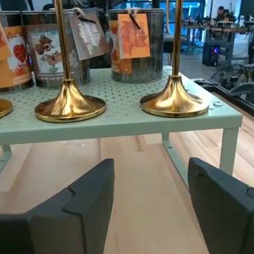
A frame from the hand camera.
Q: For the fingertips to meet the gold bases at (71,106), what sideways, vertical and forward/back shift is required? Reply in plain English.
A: 6.4 centimeters left, 0.3 centimeters up and 9.7 centimeters forward, relative to the hand.
